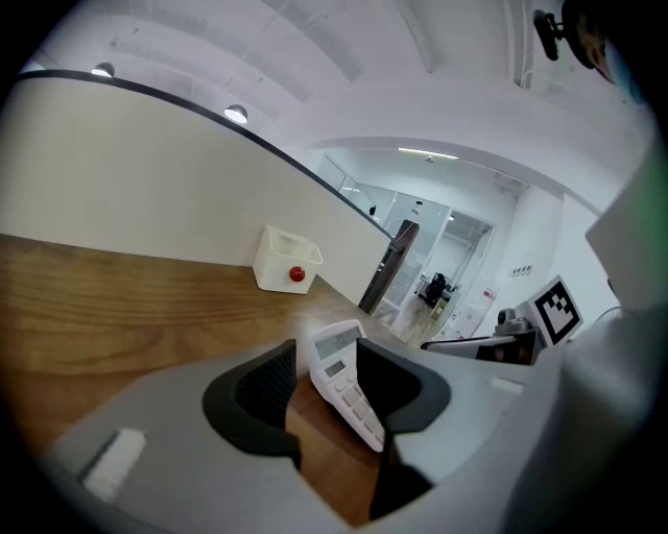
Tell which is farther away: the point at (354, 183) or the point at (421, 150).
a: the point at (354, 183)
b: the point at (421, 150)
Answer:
a
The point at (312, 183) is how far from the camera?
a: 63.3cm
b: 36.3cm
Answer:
b
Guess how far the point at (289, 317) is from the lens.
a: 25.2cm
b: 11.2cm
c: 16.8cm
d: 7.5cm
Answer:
a
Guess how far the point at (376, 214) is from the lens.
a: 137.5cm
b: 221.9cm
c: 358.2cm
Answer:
c
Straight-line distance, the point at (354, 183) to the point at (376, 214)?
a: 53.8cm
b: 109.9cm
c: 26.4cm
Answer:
b
